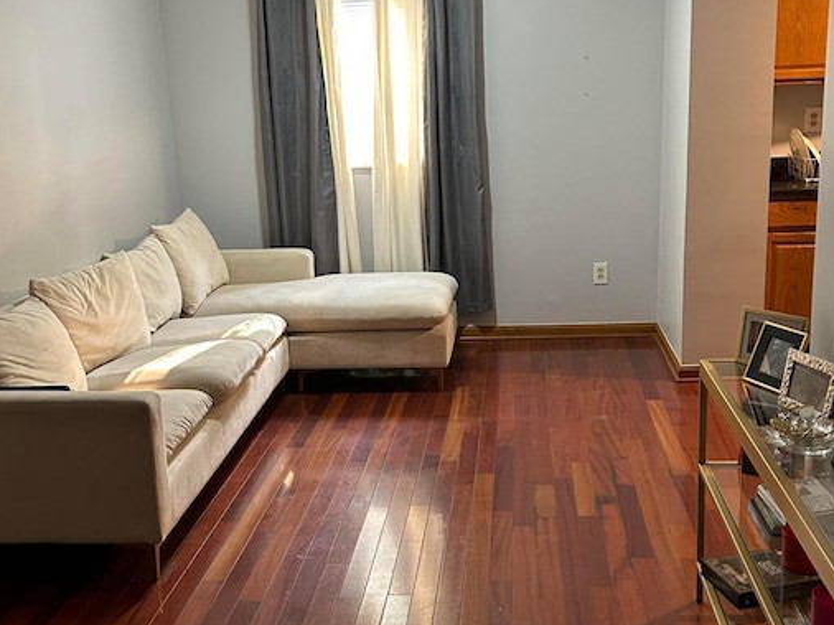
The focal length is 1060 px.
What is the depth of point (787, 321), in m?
2.893
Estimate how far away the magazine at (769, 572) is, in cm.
263.7
